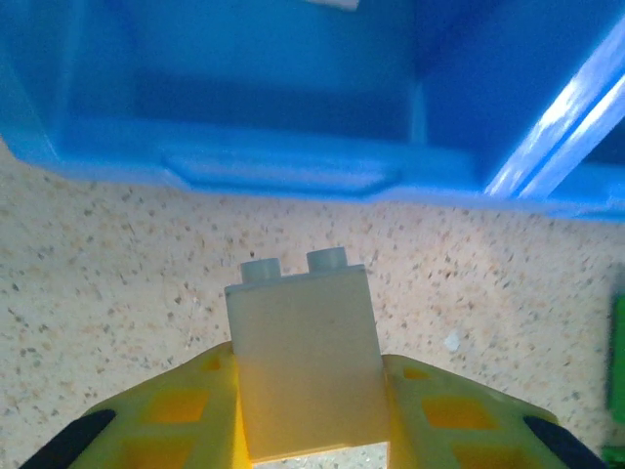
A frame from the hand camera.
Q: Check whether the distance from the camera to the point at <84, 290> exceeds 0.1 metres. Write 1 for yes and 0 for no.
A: 1
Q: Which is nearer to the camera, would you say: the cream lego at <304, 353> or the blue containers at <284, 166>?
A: The cream lego is closer.
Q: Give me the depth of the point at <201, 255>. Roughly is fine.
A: I'd say 0.16 metres.
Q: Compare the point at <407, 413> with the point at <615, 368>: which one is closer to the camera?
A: The point at <407, 413>, I think.
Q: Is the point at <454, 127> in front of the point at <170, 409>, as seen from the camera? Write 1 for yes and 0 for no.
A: 0
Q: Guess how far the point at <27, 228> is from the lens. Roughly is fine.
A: It's 0.15 metres away.
